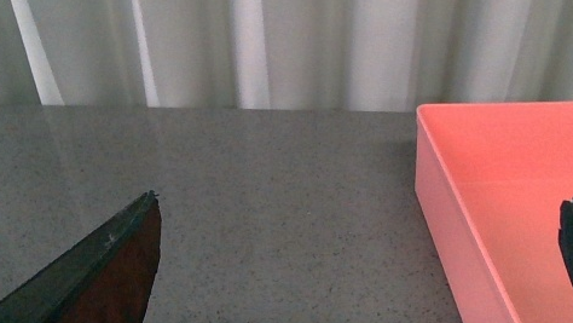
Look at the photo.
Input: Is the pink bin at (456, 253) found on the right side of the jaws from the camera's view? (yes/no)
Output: Yes.
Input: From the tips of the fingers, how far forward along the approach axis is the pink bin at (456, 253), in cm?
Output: 20.3
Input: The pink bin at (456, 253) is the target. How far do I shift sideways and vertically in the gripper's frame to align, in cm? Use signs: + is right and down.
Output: [11.0, 23.7]
